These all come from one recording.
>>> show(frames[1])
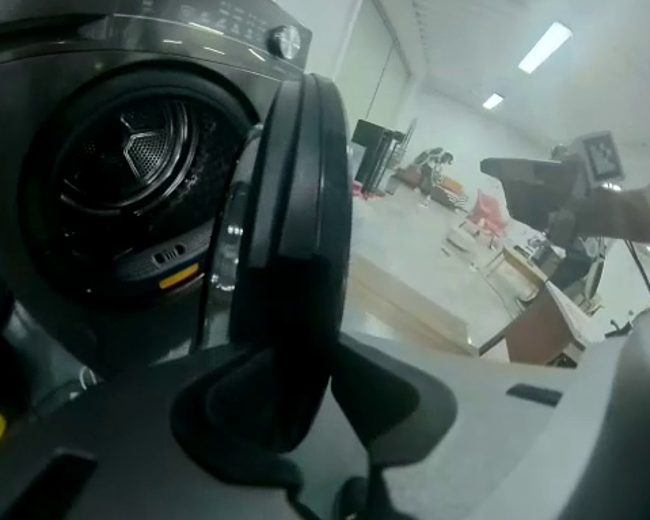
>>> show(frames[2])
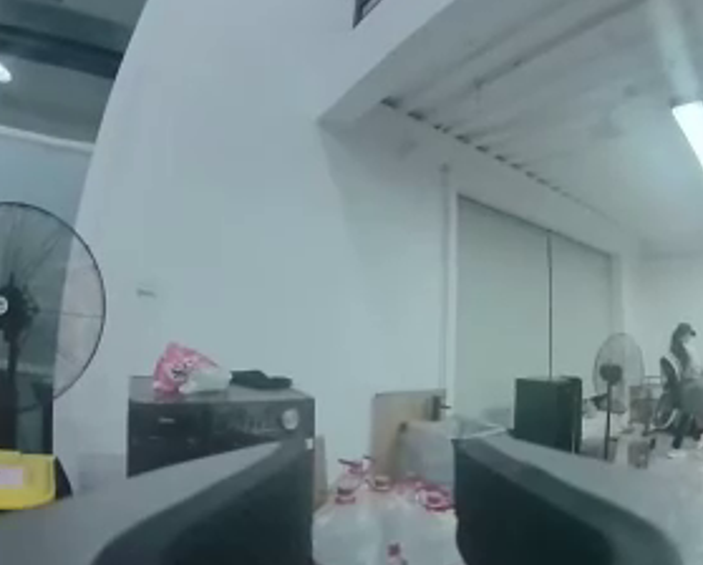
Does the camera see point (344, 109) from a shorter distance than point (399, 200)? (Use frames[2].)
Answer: yep
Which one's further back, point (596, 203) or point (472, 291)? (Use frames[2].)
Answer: point (596, 203)
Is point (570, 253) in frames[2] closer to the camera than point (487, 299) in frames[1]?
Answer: nope
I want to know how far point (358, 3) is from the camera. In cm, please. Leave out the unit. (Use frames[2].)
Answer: 238
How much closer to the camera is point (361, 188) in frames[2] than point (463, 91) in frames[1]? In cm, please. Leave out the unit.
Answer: 82
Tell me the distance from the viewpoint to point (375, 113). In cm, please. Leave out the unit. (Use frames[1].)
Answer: 307
